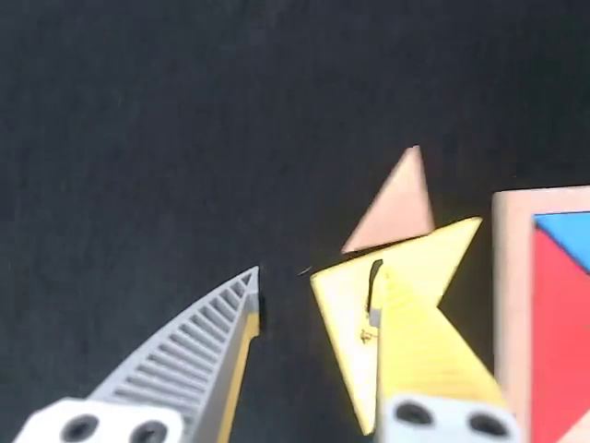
the small peach triangle near <398, 206> depth estimate	168 millimeters
Distance (the big yellow triangle near <419, 263>, point <573, 318>)	67 millimeters
range to the big yellow triangle near <419, 263>	162 millimeters
estimated depth of point <295, 158>	167 millimeters
